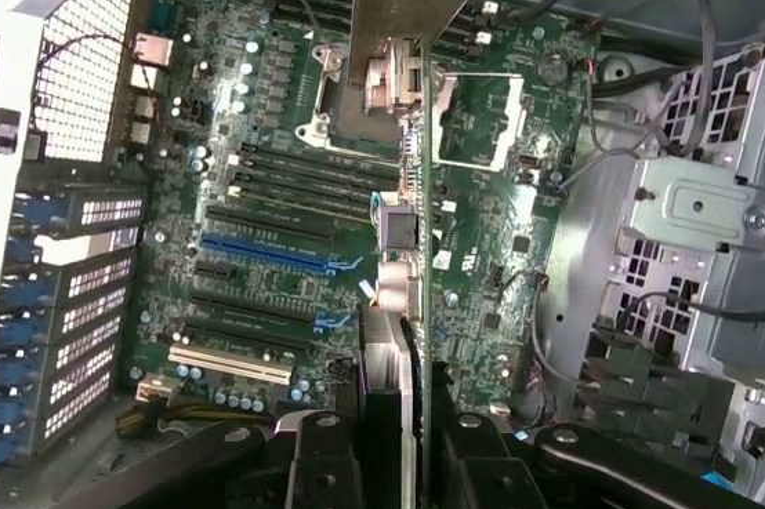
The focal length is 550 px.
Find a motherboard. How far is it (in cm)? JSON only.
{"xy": [269, 159], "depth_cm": 37.8}
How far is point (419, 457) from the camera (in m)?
0.117
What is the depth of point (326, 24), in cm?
37.4
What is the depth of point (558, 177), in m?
0.384
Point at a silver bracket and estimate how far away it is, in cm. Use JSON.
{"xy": [691, 204], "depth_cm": 30.8}
